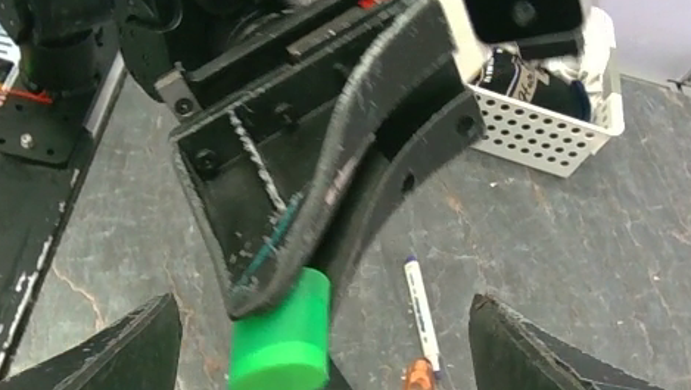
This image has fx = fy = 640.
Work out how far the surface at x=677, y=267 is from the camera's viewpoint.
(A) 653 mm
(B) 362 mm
A
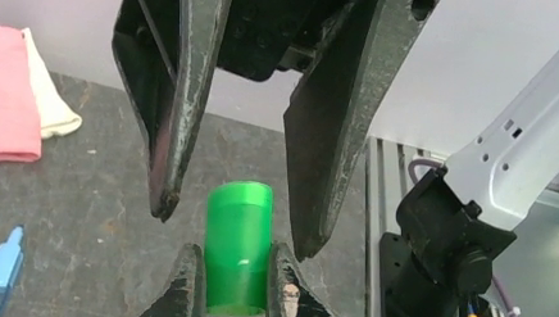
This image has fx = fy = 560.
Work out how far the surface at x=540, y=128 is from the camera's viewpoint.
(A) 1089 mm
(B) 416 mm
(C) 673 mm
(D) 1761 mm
B
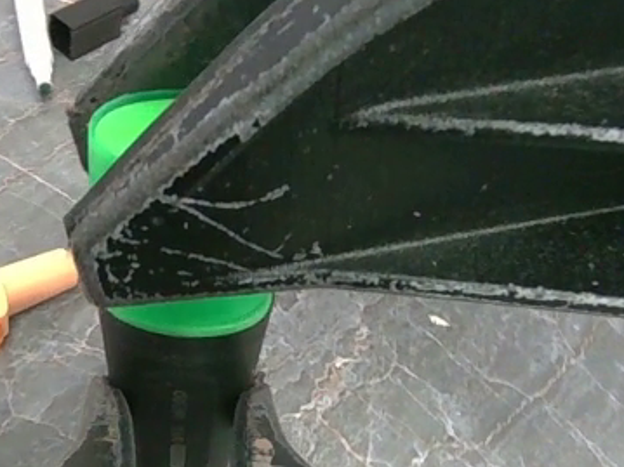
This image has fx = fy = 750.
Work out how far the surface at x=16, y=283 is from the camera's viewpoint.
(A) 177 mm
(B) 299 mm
A
